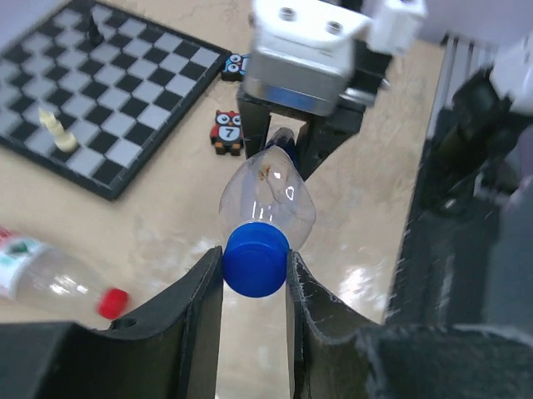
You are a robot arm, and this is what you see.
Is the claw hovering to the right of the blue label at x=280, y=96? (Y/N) N
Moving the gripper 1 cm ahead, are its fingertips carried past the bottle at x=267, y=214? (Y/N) N
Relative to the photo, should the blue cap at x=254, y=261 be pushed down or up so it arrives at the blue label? Up
